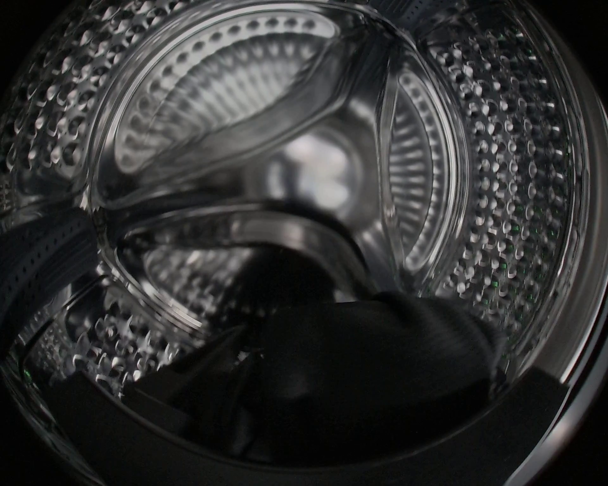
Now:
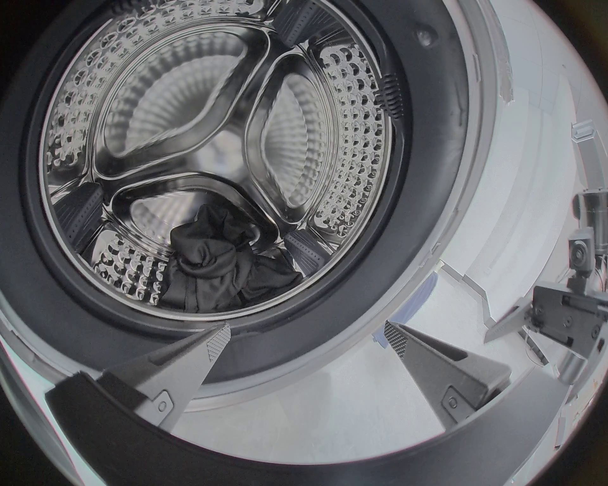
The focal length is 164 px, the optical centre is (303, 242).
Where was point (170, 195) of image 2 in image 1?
[211, 249]
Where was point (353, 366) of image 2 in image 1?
out of view
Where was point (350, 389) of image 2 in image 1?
out of view
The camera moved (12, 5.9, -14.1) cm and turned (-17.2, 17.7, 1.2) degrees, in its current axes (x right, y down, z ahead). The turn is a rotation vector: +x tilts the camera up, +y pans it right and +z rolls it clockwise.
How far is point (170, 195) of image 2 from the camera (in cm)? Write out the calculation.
In image 1: (211, 249)
Lens distortion: too large to triangulate
Depth by eye ≈ 24.5 cm
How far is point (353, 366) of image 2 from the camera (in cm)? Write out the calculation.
In image 1: out of view, so can't triangulate
Depth by eye ≈ 45.9 cm
